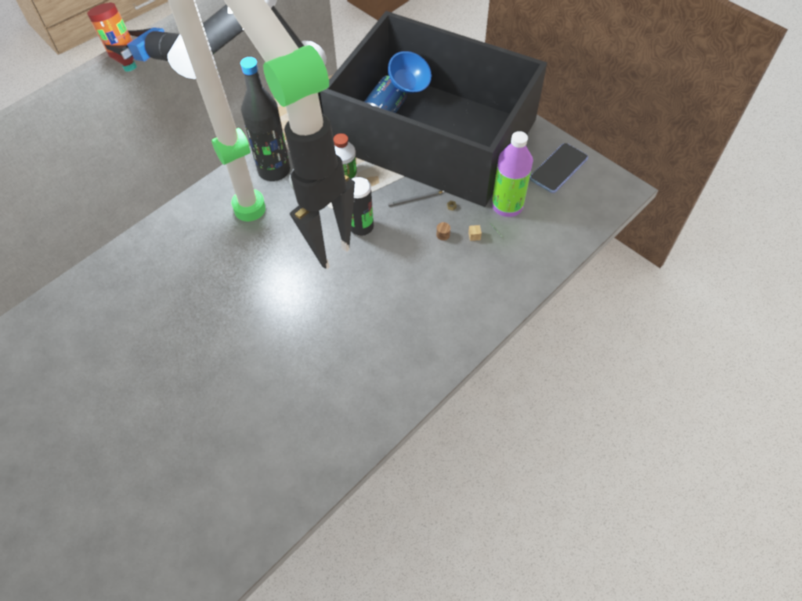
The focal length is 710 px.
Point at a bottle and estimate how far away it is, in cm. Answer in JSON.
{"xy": [512, 177], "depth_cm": 144.9}
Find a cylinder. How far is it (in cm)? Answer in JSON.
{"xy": [443, 231], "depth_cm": 150.6}
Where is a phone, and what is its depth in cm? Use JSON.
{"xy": [558, 167], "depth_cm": 161.9}
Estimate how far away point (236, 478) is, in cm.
125.6
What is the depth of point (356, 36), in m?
2.884
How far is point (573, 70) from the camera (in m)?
2.008
